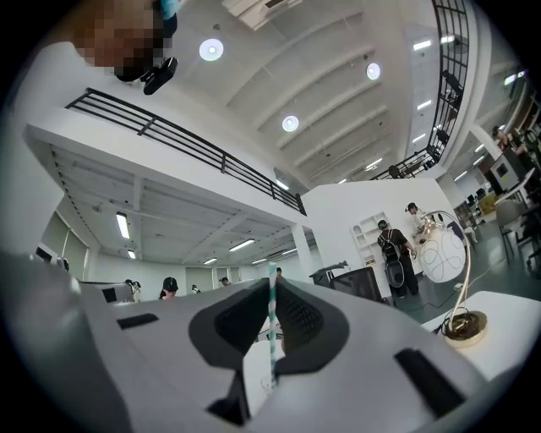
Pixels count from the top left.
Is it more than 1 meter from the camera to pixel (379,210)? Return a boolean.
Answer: True
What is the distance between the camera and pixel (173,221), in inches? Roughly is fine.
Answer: Approximately 99 inches.
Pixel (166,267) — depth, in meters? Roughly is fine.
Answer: Approximately 5.00 meters.
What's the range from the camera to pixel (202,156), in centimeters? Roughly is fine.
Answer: Roughly 223 centimeters.
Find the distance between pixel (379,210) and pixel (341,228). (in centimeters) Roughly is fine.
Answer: Roughly 125 centimeters in a straight line.
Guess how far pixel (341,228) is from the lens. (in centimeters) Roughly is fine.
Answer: 360 centimeters or so.
